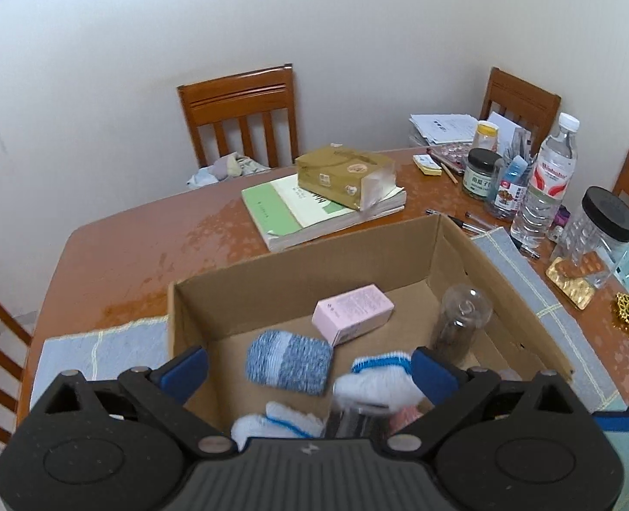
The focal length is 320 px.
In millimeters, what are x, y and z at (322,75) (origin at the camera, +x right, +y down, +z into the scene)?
(29, -644, 1026)

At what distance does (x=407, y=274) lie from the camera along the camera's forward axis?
374mm

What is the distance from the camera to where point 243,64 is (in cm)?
92.3

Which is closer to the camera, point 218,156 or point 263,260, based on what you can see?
point 263,260

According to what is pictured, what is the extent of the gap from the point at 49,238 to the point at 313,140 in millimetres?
1201

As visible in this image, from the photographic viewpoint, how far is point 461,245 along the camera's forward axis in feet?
0.998

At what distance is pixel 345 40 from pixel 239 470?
3.978ft

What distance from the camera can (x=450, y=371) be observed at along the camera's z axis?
0.103 metres

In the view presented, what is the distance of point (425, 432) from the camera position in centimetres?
6.2

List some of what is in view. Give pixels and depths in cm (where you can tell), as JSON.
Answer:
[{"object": "upright clear bottle", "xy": [460, 323]}, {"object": "cardboard box", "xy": [305, 269], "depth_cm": 31.5}, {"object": "pink carton", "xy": [352, 314], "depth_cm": 31.6}]

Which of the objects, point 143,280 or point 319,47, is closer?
point 143,280

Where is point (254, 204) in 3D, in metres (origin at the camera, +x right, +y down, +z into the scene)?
(-0.097, -0.084, 0.513)

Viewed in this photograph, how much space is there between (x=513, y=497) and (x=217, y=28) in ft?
3.776

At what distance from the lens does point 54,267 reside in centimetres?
113.0

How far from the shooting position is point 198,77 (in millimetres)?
904

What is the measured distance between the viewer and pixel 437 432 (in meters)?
0.062

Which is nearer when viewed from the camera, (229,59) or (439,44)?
(229,59)

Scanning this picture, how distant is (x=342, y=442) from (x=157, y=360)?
336mm
